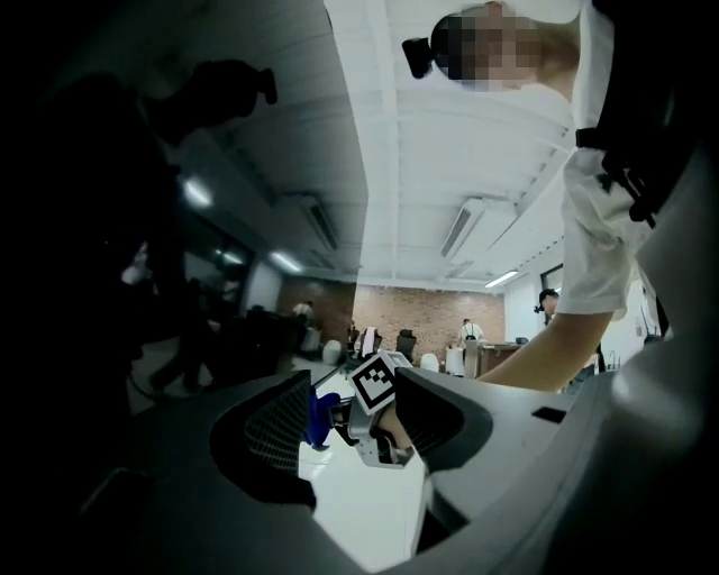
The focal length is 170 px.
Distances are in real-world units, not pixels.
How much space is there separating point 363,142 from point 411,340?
377.7 centimetres

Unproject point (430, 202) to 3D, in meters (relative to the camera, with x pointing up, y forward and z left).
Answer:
(1.217, 2.222, -1.048)

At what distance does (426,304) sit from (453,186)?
11.229ft

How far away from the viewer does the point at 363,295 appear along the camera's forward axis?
506.9 centimetres

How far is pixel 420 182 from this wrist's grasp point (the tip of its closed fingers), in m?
2.410

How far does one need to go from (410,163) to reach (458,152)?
55.7 cm

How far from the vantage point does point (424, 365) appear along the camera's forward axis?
12.516 feet

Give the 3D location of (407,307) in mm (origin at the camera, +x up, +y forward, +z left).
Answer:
(-607, 4747, -1388)

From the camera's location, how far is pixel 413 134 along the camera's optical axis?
1.323m

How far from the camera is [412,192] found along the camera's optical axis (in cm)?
210.3

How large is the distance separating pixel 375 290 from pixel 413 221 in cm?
268.9

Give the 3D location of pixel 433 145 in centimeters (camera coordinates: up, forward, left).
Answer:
(148.6, 140.2, -78.2)

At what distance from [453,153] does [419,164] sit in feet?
1.319

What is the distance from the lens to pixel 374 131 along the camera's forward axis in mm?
1359

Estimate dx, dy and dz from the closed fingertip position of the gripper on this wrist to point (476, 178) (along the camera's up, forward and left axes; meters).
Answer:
(1.394, 1.532, -1.452)

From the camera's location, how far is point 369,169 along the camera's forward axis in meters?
1.816

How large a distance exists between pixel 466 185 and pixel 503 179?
494mm

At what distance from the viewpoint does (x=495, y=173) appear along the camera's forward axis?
149.1cm

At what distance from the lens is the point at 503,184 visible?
159.2 centimetres

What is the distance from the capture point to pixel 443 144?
4.462 feet
